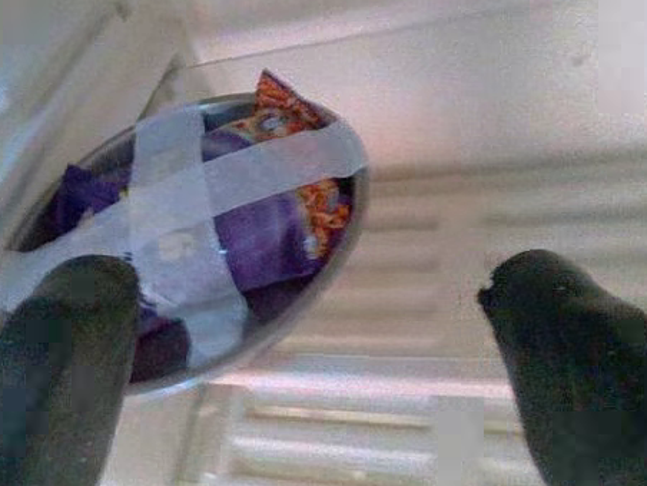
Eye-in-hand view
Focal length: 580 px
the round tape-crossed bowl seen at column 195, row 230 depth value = 200 mm
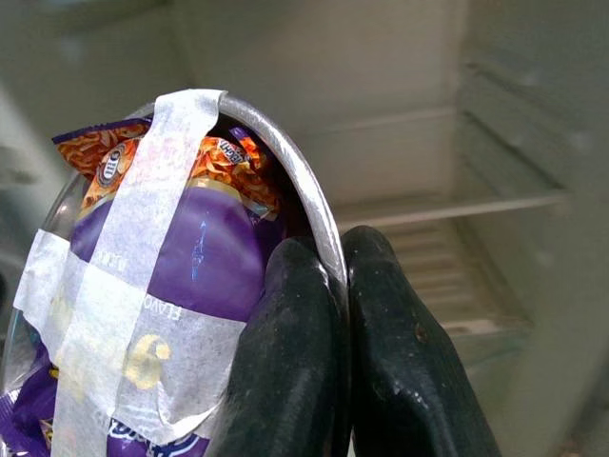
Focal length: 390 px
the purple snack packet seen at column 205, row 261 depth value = 102 mm
